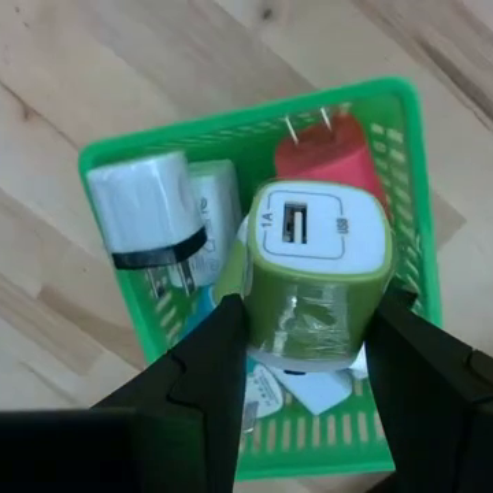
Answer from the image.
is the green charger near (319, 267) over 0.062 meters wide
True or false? False.
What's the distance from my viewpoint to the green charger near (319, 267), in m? The camera is 0.083 meters from the green charger near (319, 267).
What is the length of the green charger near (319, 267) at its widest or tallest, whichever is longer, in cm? About 4.4 centimeters.
